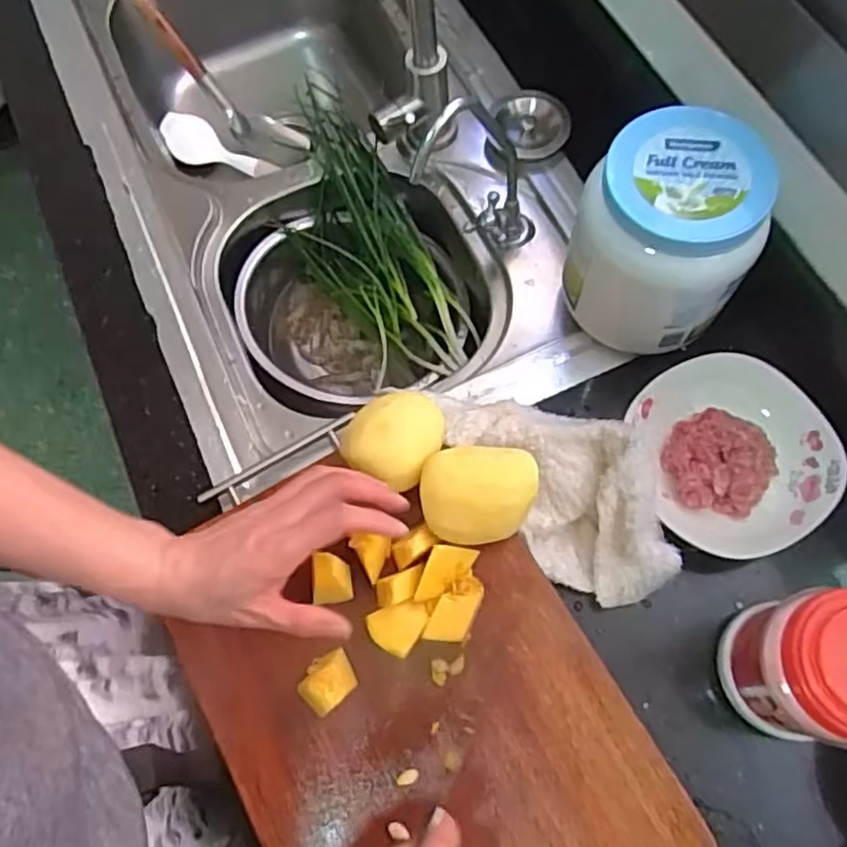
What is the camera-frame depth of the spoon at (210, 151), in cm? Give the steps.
Opposite edges: (165, 114), (262, 175)
Actual size parallel to the image plane ≈ 15.2 cm
Size in pixels = sqrt((262 - 165)^2 + (175 - 114)^2) = 115 px
Focal length ≈ 700 px
Distance from the camera = focal length * actual size / size in pixels = 700 * 15.2 / 115 = 92.5 cm
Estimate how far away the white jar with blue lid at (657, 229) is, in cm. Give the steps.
Opposite edges: (669, 107), (669, 352)
Actual size parallel to the image plane ≈ 20.5 cm
Size in pixels = 352 - 107 = 245 px
Distance from the camera = focal length * actual size / size in pixels = 700 * 20.5 / 245 = 58.6 cm
